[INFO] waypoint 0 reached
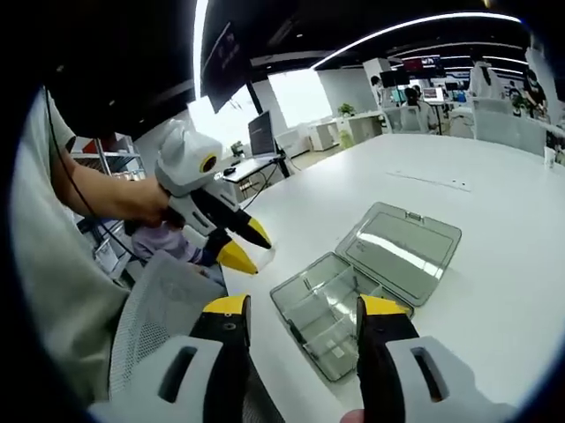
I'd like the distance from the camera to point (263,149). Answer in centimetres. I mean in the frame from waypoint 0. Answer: 99.8 centimeters
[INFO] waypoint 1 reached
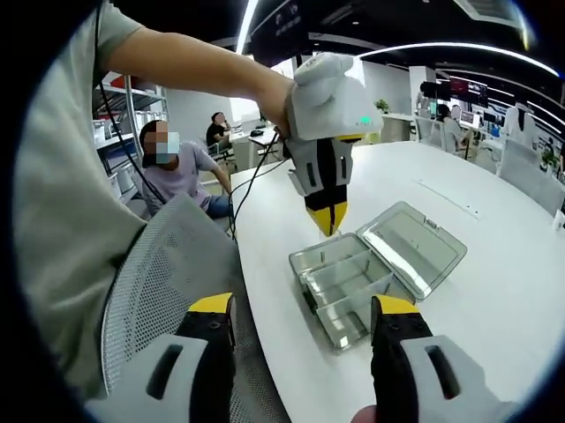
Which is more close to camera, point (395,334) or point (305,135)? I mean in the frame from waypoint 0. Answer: Point (395,334)
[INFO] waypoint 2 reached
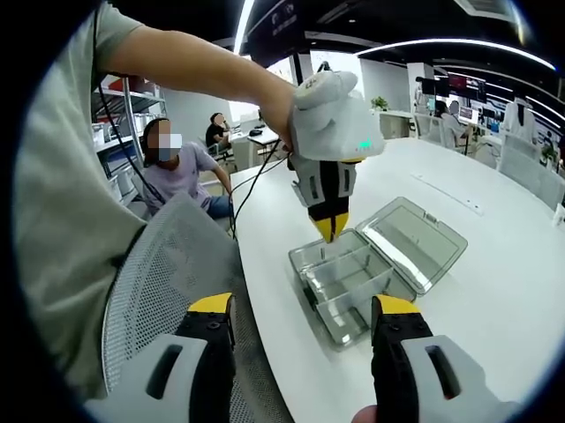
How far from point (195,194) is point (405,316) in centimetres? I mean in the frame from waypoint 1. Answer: 121.8 centimeters
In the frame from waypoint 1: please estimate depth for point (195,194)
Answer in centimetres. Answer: 105.7 centimeters
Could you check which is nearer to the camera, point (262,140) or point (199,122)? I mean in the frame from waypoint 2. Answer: Point (262,140)
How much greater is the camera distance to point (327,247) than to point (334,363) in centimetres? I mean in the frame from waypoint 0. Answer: 20.1 centimeters
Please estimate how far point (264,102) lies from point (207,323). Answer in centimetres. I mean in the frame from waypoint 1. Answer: 20.3 centimeters
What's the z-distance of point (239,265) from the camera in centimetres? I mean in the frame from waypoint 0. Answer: 19.8 centimeters
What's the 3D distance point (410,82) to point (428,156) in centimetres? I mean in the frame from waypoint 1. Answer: 543.6 centimeters
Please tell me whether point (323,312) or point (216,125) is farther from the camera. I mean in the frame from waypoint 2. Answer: Point (216,125)
